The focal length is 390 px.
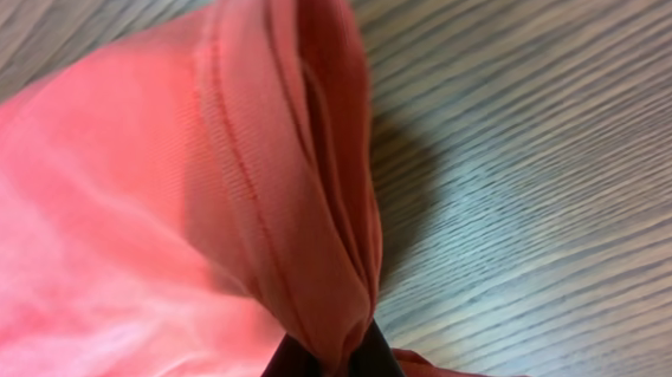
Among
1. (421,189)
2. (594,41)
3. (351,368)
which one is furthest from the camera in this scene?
(421,189)

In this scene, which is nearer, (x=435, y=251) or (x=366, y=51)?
(x=366, y=51)

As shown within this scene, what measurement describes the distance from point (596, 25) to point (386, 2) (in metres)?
0.071

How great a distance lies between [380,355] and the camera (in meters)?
0.066

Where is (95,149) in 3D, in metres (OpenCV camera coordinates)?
(-0.096, -0.016, 0.152)

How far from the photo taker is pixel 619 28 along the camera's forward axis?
128 millimetres

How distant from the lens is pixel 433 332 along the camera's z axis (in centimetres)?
20.5

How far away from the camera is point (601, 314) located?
0.193m

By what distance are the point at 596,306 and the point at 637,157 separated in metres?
0.082

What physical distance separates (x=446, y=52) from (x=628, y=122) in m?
0.075

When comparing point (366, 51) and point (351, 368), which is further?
point (366, 51)

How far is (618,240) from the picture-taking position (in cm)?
17.0

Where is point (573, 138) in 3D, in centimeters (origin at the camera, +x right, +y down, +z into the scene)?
(9.2, -1.9, 14.8)

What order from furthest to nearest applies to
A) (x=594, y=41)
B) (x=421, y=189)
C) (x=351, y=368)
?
(x=421, y=189) → (x=594, y=41) → (x=351, y=368)

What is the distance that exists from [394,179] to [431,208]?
0.022 metres

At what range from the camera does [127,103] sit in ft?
0.480

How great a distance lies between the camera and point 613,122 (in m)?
0.144

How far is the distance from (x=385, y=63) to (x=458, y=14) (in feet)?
0.094

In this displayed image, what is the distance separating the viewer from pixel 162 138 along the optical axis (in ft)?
0.495

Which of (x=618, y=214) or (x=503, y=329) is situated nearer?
(x=618, y=214)

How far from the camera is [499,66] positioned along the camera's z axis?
136mm

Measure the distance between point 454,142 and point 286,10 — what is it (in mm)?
79

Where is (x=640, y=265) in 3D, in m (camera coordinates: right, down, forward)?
(0.140, 0.035, 0.176)
